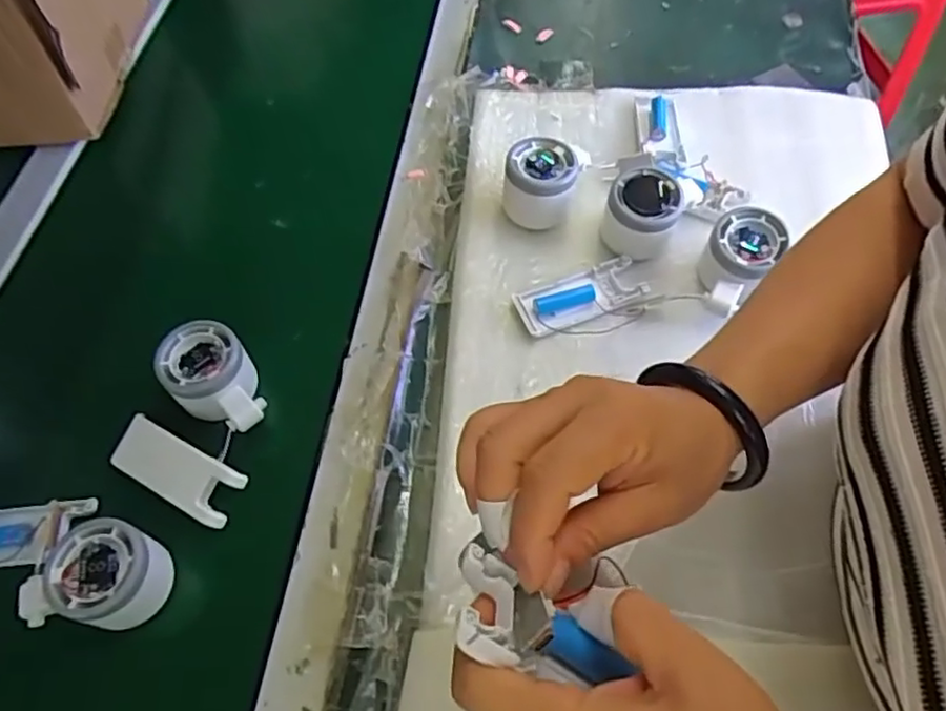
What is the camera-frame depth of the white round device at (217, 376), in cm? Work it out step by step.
Edge pixels: (175, 328), (253, 427)
Actual size across the view ≈ 9.0 cm
Apparent size = √((253 − 175)² + (427 − 328)²) = 126 px
Focal length ≈ 680 px
Depth = focal length × actual size / apparent size = 680 × 9.0 / 126 = 48.6 cm
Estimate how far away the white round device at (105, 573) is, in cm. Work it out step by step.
Edge pixels: (20, 585), (173, 585)
Actual size across the view ≈ 9.6 cm
Apparent size = 173 − 20 = 153 px
Depth = focal length × actual size / apparent size = 680 × 9.6 / 153 = 42.7 cm
